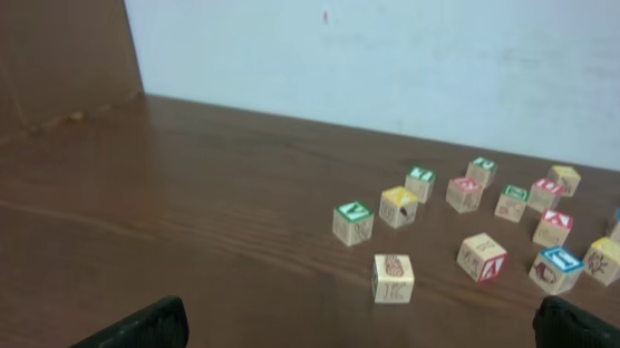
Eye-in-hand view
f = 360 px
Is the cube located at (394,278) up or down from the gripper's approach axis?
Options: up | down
down
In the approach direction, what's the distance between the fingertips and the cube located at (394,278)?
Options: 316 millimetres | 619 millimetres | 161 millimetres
161 millimetres
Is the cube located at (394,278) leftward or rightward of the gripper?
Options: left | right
right
